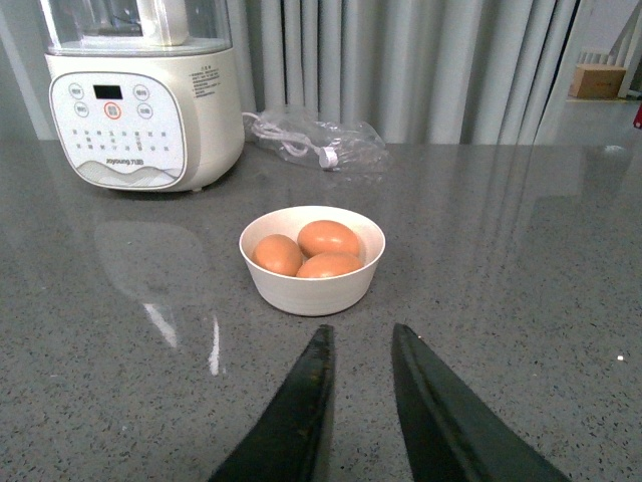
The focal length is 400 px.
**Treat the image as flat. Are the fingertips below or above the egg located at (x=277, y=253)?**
Below.

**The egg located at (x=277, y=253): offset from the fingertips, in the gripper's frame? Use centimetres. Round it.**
Left by 4 centimeters, down by 10 centimeters, forward by 20 centimeters.

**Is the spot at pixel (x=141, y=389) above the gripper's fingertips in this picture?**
Nope.

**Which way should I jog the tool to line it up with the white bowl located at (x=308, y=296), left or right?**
Left.

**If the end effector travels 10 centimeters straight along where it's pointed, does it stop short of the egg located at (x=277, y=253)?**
Yep.

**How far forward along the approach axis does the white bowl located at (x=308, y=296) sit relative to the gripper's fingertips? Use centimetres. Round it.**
16 centimeters.

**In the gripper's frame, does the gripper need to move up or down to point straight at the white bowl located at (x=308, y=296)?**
Down.

